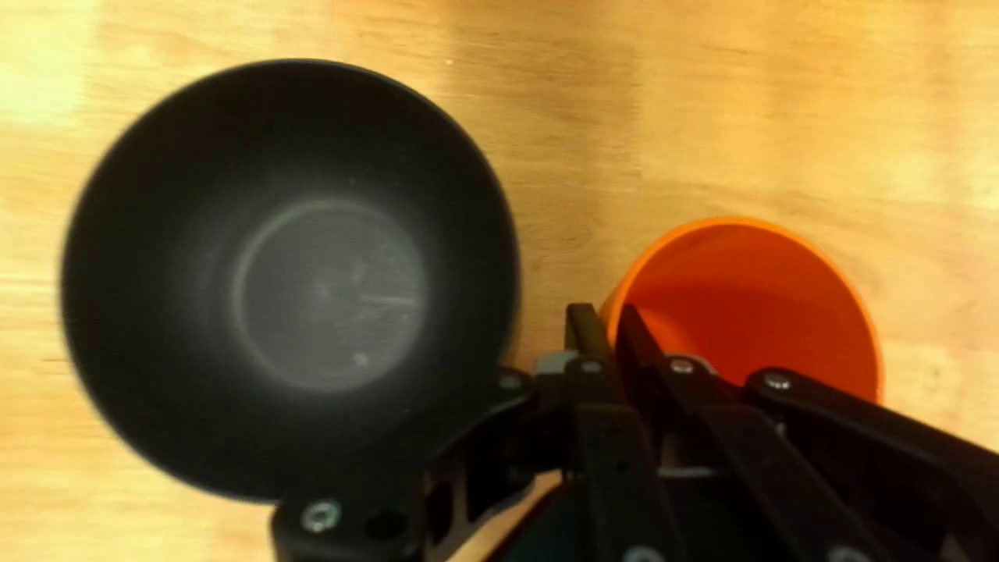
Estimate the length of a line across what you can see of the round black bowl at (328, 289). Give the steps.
True size ≈ 17.2 cm
Edges: (81, 377), (480, 152)
Apparent size = √((480 − 81)² + (377 − 152)²) = 458 px
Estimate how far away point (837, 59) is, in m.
0.32
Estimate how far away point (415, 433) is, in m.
0.10
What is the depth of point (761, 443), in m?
0.09
